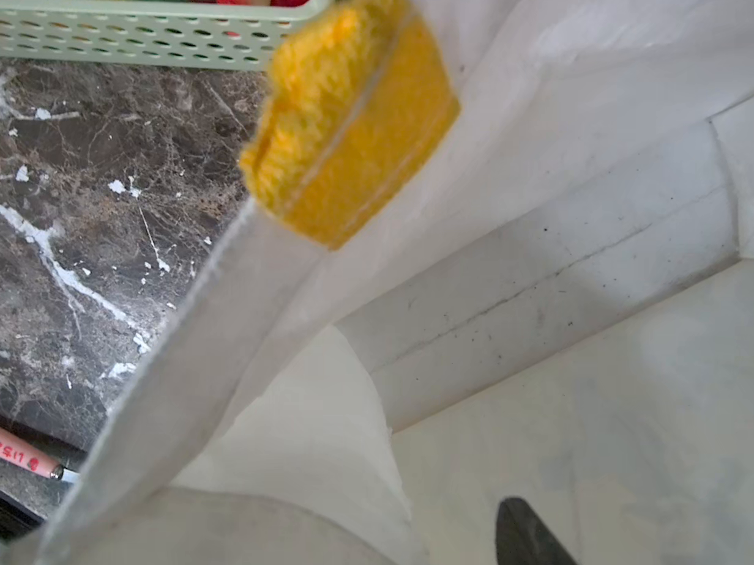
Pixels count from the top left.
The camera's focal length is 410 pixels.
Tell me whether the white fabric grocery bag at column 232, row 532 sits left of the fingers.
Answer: yes
